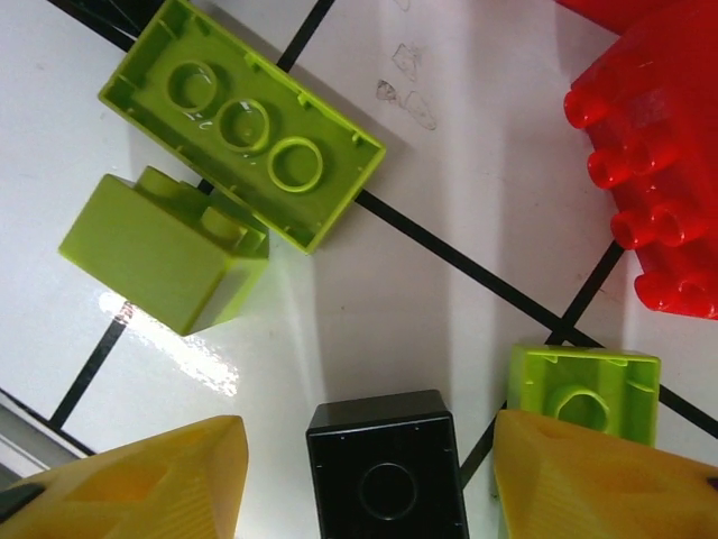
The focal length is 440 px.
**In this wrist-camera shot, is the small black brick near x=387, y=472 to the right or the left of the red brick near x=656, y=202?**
Left

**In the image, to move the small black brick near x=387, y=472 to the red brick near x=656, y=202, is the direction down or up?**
Up

